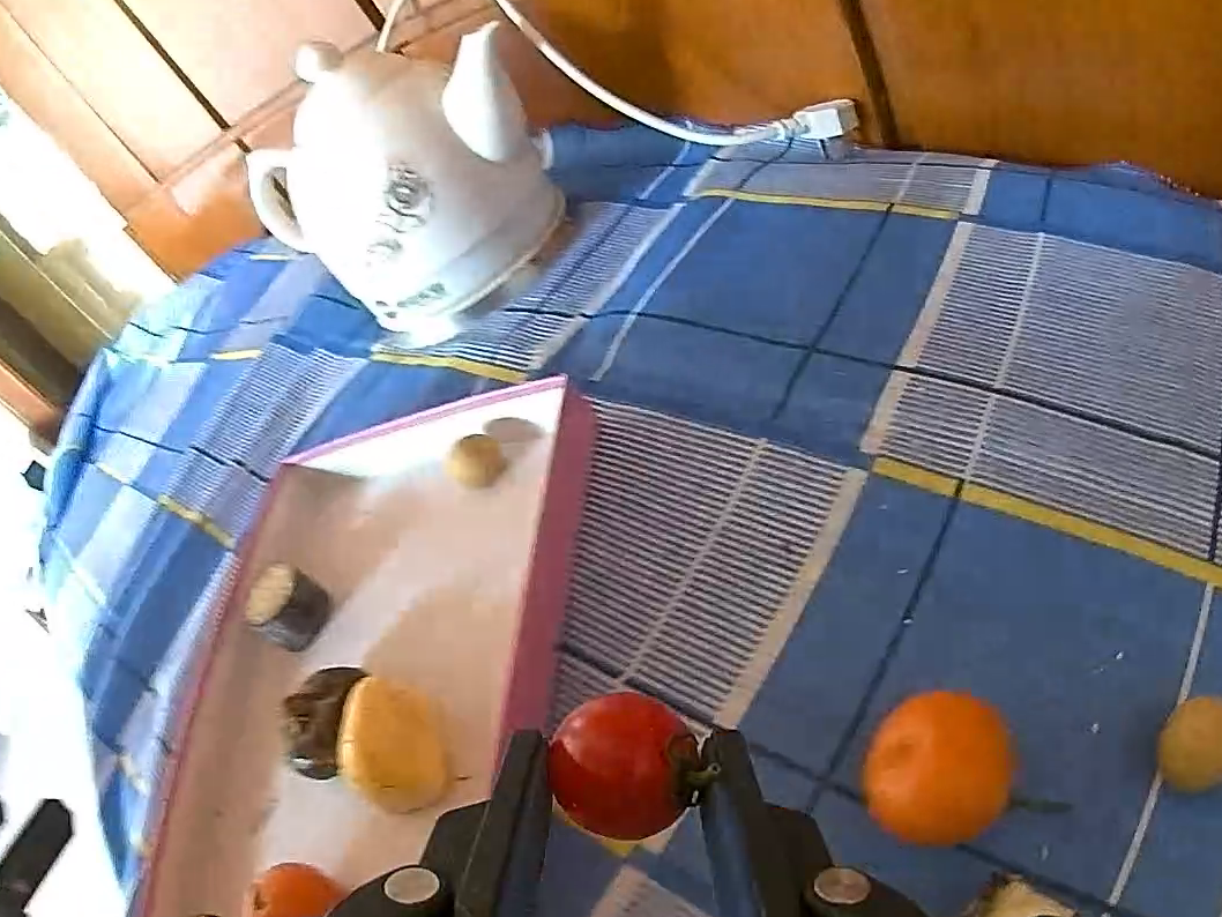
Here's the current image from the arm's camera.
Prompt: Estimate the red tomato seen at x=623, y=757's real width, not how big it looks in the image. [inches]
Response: 0.9 in.

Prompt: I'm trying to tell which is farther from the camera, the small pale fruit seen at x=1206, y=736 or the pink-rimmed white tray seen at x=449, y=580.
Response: The pink-rimmed white tray.

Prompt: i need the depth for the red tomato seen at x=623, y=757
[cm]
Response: 10.4 cm.

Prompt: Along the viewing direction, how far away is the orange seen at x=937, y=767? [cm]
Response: 15.6 cm.

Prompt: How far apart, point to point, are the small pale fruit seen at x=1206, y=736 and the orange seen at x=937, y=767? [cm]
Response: 8.0 cm.

